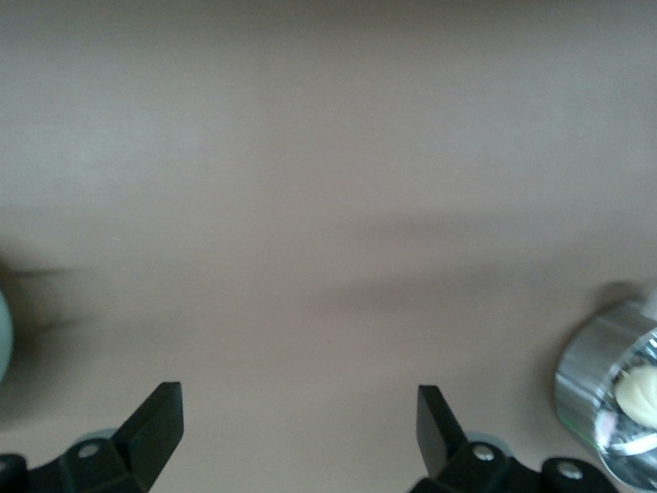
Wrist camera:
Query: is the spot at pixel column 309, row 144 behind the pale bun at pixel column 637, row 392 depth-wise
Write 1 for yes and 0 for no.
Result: 0
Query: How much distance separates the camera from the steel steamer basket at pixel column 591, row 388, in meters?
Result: 0.495
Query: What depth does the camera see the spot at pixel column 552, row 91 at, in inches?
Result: 18.9
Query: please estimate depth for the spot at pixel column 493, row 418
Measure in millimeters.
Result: 557
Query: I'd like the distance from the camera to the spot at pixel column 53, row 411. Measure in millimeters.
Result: 493
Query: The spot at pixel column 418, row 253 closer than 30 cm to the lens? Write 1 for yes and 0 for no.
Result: 0
